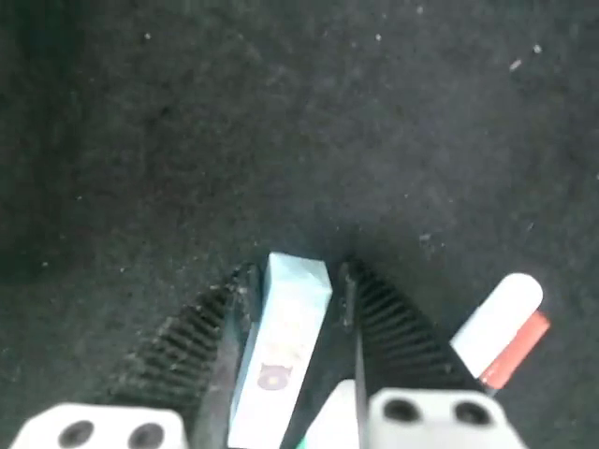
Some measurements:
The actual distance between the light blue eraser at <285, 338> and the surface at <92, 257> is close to 5.7 centimetres.
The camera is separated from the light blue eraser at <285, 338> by 11.5 centimetres.
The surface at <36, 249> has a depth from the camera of 11.6 centimetres.
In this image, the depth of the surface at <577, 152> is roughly 10.8 centimetres.
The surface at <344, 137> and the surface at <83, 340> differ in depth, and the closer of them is the surface at <344, 137>.
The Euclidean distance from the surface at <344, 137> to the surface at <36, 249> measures 8.8 centimetres.
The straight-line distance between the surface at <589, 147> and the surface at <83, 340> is 14.9 centimetres.
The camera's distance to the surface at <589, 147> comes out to 10.8 centimetres.
